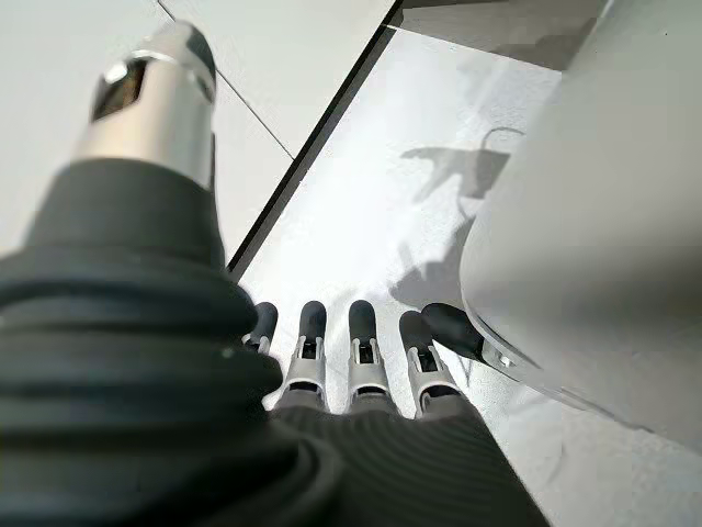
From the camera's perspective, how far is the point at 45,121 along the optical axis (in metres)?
0.334

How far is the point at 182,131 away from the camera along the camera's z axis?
6.7cm

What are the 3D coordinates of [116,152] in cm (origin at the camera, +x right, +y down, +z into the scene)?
(-3.5, -1.5, 5.8)

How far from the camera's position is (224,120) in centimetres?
29.8

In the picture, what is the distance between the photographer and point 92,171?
0.181ft

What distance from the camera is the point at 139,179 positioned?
0.183 ft

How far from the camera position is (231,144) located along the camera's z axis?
1.018ft

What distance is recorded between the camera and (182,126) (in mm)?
68

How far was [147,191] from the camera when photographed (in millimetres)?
56

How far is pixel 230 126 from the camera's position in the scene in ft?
0.988

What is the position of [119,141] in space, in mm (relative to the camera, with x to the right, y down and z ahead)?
(-35, -17, 59)

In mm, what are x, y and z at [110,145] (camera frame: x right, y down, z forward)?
(-36, -16, 58)
